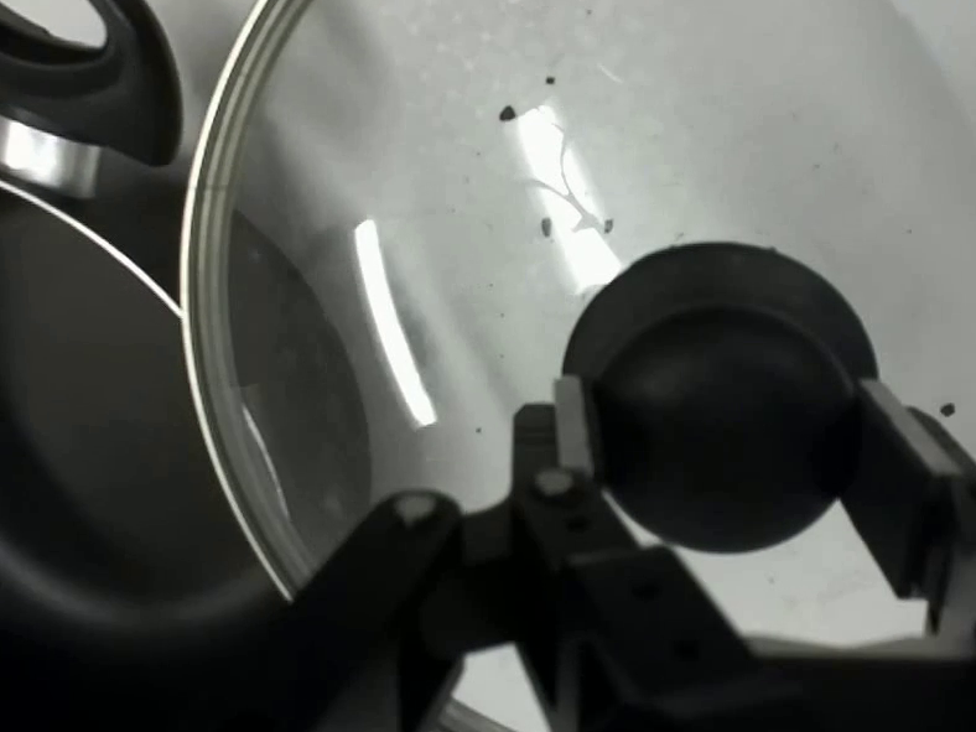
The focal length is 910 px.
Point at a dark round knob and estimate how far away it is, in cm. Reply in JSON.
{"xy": [718, 349], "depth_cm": 15.7}
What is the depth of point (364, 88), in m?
0.338
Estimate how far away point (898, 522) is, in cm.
14.2
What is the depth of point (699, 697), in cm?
8.1
